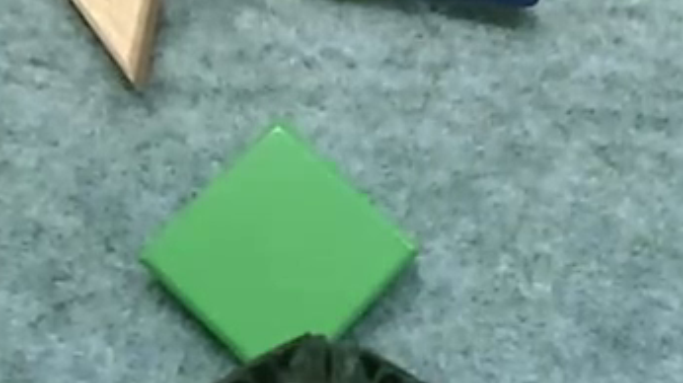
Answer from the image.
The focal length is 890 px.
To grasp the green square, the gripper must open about 0.035 meters.
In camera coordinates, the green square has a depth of 0.157 meters.
